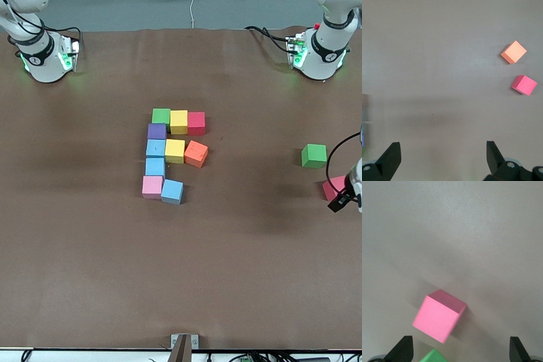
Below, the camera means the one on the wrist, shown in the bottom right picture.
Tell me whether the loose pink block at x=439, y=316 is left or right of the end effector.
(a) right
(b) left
(b)
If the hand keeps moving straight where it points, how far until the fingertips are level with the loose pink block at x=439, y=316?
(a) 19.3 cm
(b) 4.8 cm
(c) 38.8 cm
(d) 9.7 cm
(d)
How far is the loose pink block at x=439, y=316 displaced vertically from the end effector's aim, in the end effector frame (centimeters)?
Up 0.4 cm
